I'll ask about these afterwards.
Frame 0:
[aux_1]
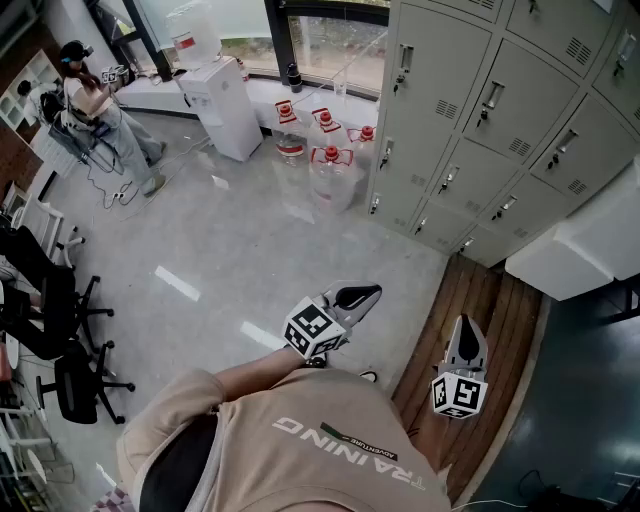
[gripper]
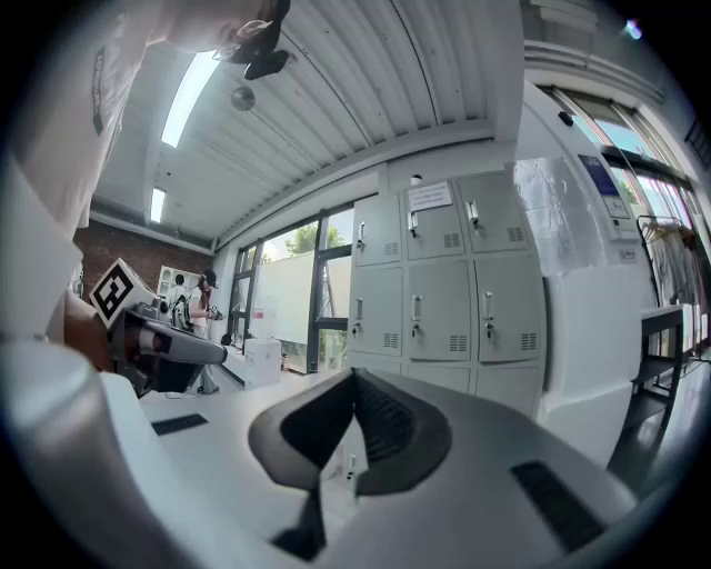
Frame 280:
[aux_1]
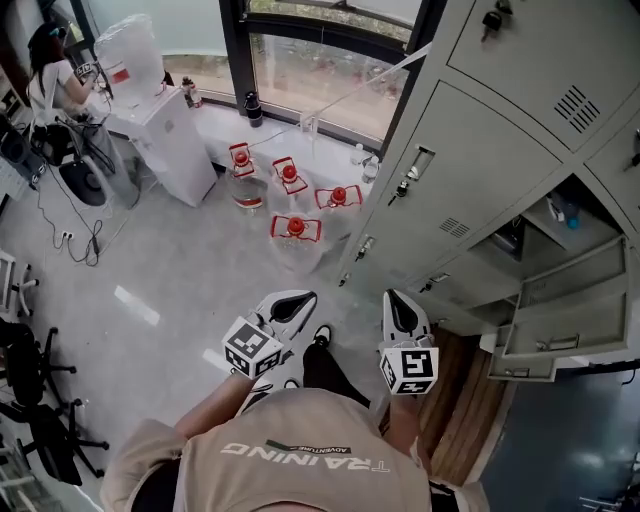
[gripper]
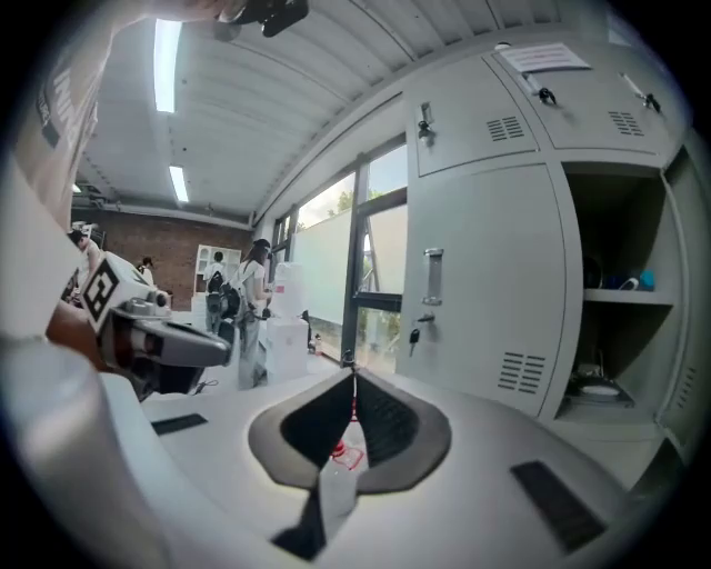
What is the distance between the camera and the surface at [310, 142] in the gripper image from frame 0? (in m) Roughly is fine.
1.5 meters.

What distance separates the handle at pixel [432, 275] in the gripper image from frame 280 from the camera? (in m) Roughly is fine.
0.3 meters.

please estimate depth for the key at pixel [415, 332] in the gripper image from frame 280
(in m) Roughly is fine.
0.3 meters.

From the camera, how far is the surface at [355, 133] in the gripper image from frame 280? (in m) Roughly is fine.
1.2 meters.

